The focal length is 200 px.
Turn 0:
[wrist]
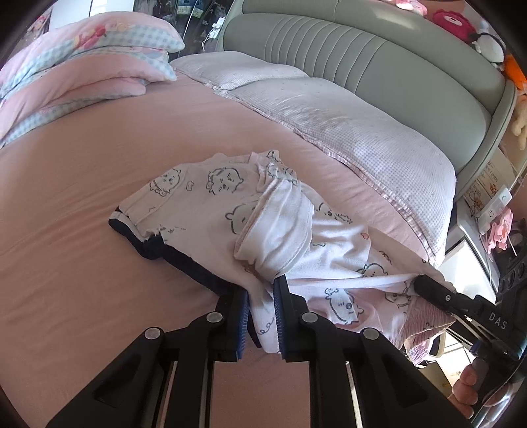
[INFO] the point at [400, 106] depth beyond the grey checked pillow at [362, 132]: 4.3 inches
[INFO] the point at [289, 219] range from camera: 5.6 inches
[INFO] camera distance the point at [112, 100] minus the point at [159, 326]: 9.6 inches
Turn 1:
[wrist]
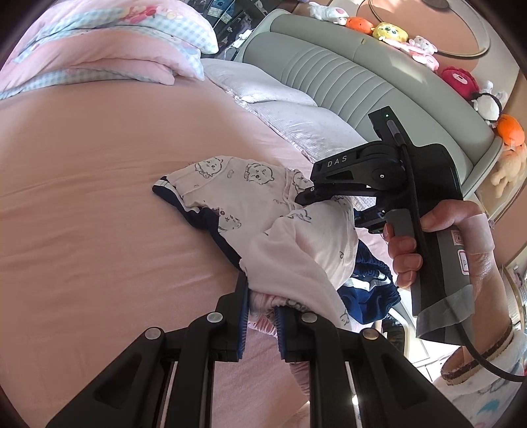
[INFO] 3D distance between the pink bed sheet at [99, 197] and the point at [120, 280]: 4.2 inches
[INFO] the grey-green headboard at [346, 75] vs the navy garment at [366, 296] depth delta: 17.1 inches
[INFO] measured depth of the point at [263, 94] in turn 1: 24.0 inches
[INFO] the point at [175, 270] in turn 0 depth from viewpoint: 6.7 inches
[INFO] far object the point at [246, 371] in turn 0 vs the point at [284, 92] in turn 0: the point at [284, 92] in turn 0
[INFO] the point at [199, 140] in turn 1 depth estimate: 12.8 inches
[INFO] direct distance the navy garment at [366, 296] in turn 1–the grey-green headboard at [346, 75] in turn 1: 34.7 inches
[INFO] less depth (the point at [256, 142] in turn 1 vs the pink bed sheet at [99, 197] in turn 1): the pink bed sheet at [99, 197] in turn 1
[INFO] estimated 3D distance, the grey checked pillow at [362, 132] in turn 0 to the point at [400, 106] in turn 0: 12.9 inches
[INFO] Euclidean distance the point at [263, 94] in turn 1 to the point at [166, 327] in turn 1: 28.4 inches
